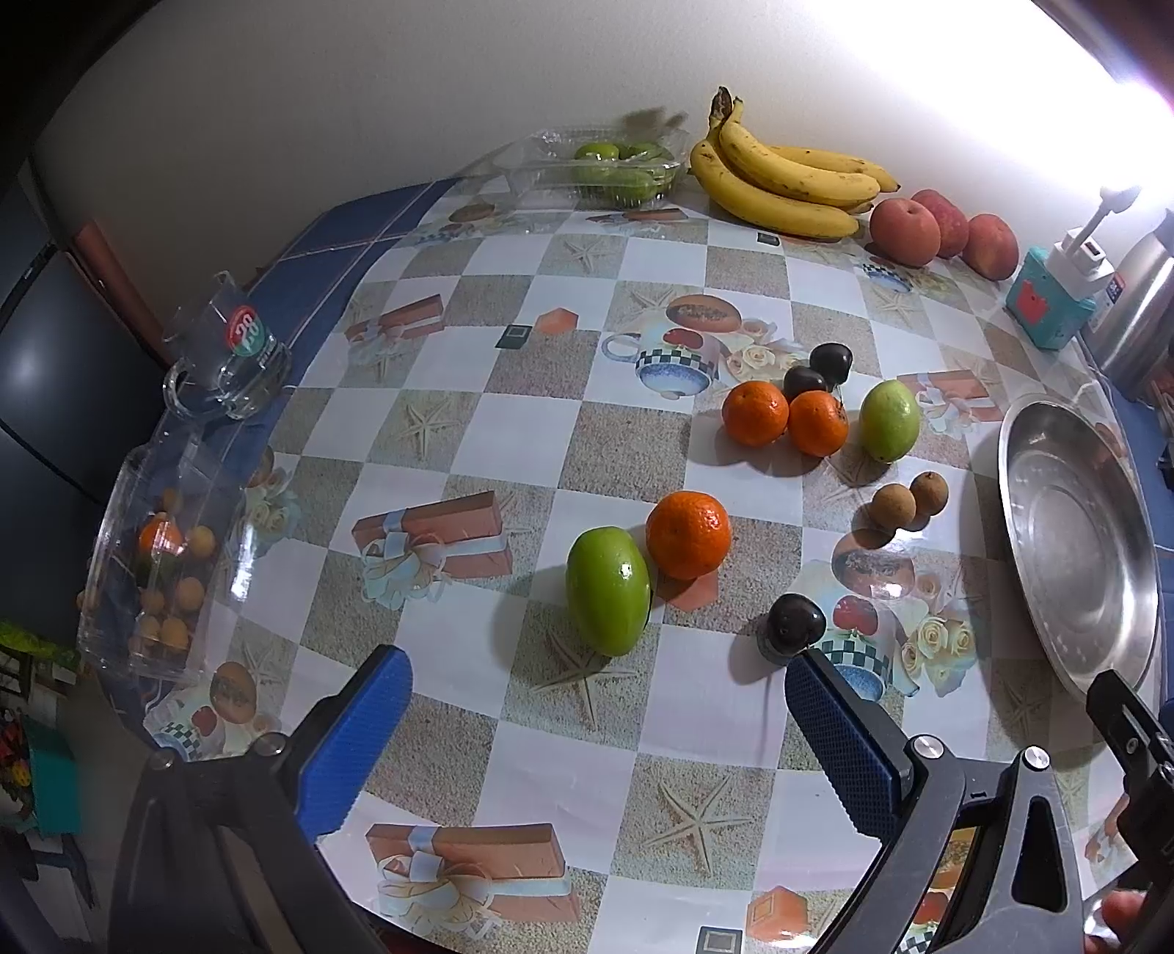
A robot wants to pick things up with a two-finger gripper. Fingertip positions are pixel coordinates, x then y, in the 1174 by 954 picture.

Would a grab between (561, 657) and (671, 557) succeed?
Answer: No

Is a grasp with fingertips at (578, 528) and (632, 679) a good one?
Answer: Yes

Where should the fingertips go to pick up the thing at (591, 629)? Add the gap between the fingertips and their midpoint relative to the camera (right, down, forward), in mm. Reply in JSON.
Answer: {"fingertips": [[549, 534], [674, 666]], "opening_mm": 87, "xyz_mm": [6, 37, 204]}

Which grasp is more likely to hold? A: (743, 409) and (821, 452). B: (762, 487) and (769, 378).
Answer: B

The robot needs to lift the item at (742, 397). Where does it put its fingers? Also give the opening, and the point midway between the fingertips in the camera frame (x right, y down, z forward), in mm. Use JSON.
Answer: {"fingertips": [[707, 412], [853, 456]], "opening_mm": 88, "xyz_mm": [103, -46, 231]}

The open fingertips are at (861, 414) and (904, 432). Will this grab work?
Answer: No

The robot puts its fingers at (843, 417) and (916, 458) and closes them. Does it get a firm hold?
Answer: Yes

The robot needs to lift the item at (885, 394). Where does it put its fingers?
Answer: [[863, 388], [902, 484]]

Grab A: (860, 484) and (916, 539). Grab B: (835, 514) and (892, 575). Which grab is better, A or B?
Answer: A

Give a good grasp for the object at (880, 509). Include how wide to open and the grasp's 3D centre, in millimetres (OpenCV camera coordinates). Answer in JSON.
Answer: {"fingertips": [[861, 480], [914, 546]], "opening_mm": 47, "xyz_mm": [160, -2, 209]}

